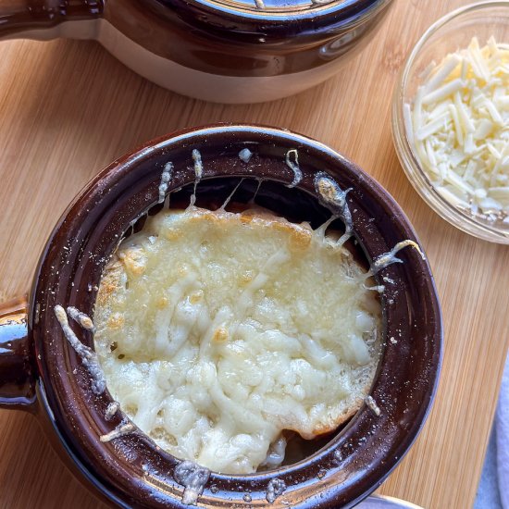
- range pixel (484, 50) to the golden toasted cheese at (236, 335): 148 millimeters
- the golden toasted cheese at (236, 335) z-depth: 373 millimeters
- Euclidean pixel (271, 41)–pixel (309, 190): 47 millimeters
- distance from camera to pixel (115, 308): 363 millimeters
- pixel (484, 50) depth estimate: 438 millimeters
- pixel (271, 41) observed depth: 362 millimeters
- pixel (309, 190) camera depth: 370 millimeters
